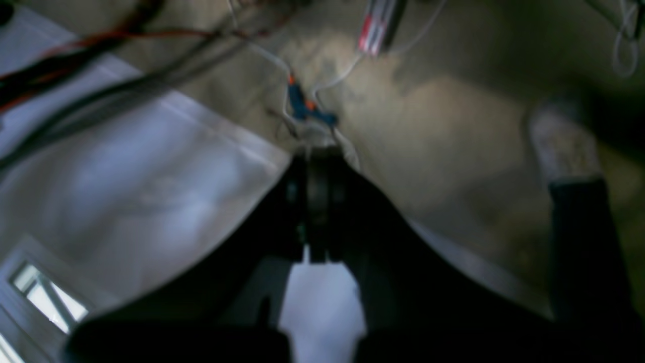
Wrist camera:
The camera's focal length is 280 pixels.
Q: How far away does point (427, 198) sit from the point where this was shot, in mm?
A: I'd say 251 mm.
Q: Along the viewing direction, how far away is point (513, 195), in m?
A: It's roughly 0.229 m from the lens.
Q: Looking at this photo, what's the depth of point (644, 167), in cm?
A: Looks like 19.2 cm.
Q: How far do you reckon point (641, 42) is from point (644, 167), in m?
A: Looks like 0.085 m.
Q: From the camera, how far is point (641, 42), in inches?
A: Approximately 6.8 in.
